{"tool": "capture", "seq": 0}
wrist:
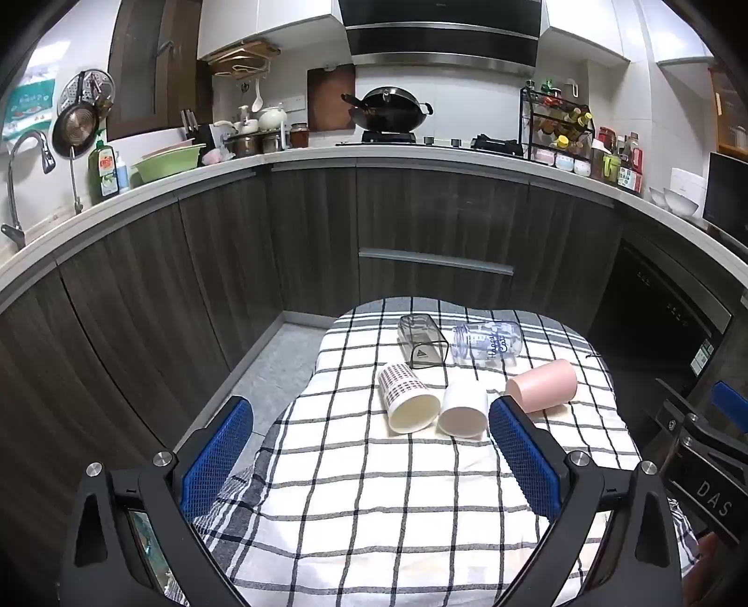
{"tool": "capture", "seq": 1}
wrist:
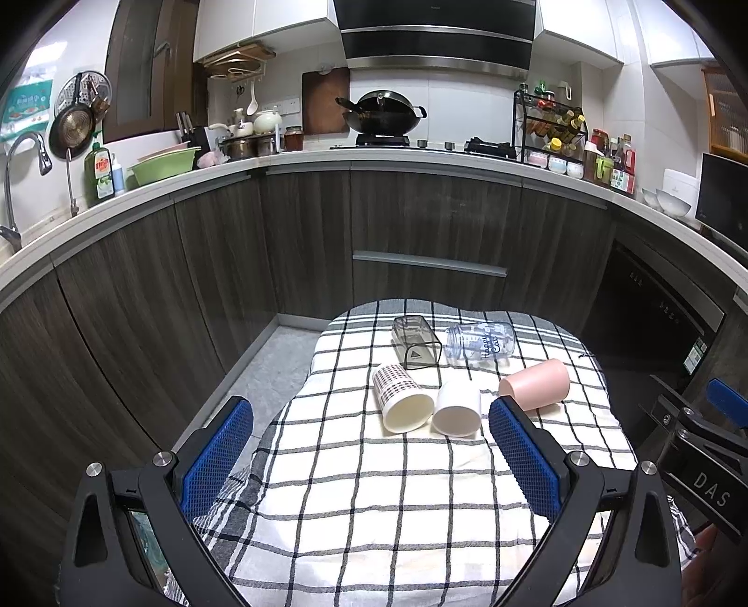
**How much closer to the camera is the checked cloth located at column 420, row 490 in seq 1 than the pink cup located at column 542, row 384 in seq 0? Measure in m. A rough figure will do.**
0.06 metres

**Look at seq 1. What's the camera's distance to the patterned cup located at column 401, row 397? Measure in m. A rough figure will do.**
0.35 metres

